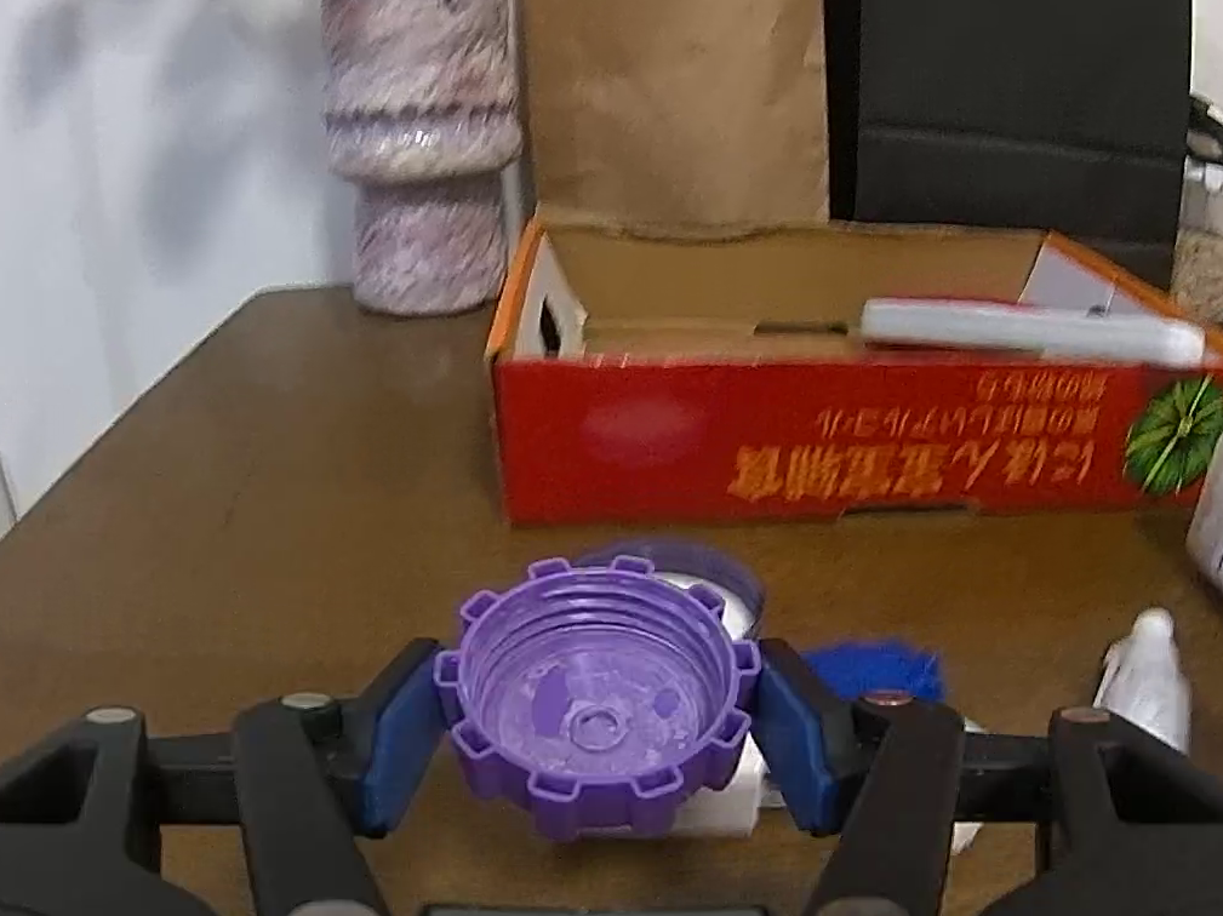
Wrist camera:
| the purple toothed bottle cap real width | 0.048m |
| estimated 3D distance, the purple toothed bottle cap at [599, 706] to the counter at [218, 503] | 0.276m |
